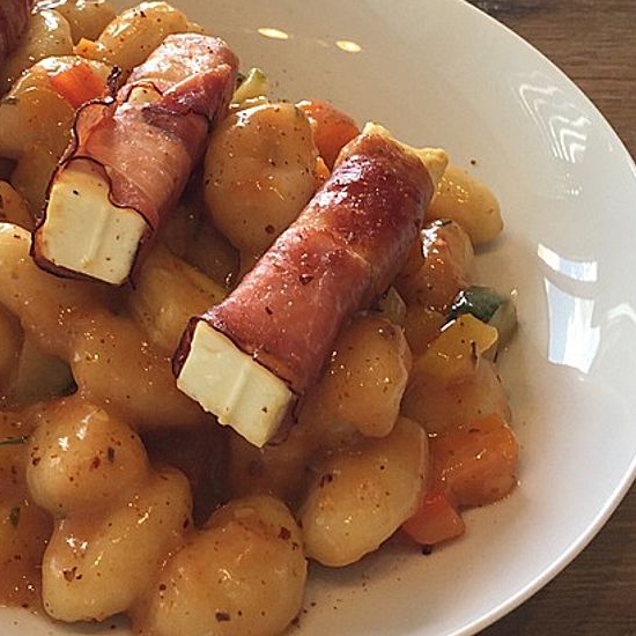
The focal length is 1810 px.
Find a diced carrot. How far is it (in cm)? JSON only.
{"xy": [477, 460], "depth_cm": 40.3}
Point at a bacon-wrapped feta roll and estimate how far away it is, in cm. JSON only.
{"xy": [309, 286], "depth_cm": 37.5}
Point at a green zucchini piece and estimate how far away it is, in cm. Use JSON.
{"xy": [487, 309], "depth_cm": 43.9}
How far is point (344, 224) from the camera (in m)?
0.39
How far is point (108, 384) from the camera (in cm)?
38.8
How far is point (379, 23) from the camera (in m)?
0.51
